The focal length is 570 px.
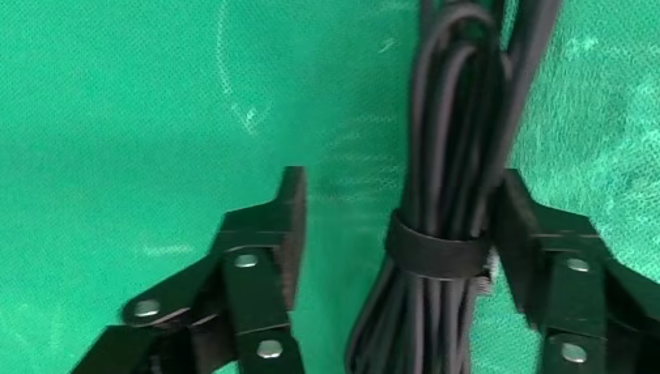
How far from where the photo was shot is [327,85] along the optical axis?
0.17 meters

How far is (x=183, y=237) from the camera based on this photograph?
0.653 feet

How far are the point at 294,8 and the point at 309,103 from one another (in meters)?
0.03

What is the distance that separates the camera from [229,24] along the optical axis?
0.18 meters

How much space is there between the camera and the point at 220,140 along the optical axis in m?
0.19

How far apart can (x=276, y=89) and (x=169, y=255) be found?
71 mm

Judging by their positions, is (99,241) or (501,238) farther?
(99,241)

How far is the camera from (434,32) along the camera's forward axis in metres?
0.14

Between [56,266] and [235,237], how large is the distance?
116 millimetres

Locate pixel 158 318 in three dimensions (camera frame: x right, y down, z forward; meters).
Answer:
(-0.031, 0.024, 0.105)

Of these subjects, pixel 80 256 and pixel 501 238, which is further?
pixel 80 256

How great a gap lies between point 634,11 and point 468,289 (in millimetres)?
90

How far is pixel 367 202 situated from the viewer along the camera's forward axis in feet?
0.59

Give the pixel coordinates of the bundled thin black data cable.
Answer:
[467,126]

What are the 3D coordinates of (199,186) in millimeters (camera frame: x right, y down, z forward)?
(-43, 0, 193)

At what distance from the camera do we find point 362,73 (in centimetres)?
17.1

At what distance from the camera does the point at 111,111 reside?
19.3 cm
